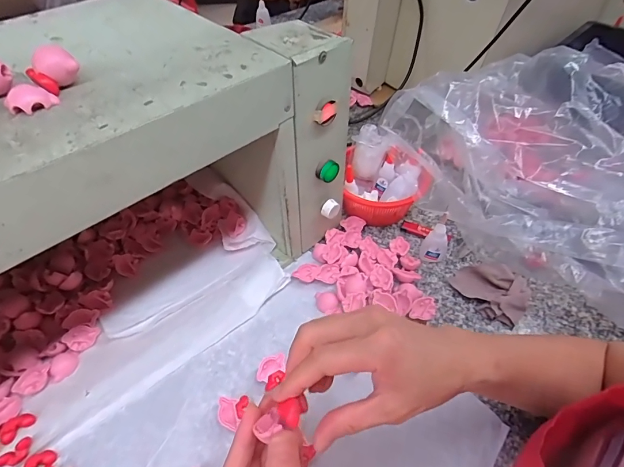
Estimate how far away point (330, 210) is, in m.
0.499
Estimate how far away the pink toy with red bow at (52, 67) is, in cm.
28.5
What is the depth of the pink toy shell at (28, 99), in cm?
27.5
